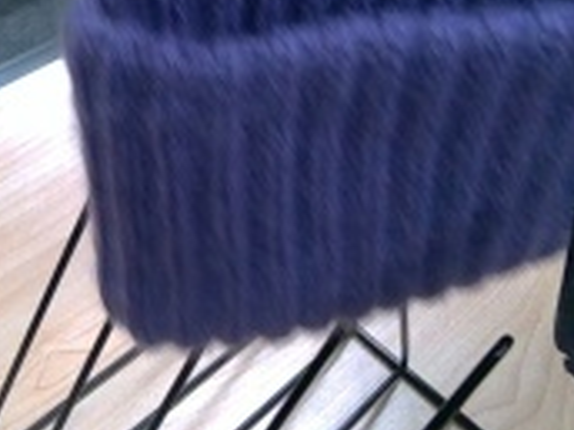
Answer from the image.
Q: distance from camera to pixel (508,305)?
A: Maybe 417 mm.
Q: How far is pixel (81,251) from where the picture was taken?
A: It's roughly 383 mm from the lens.
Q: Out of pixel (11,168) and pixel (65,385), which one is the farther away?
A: The more distant is pixel (11,168).
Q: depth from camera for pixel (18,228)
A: Roughly 382 mm.
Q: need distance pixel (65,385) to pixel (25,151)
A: The distance is about 156 mm.
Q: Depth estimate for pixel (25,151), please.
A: Around 419 mm.
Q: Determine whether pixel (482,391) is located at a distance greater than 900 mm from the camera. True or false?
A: False.
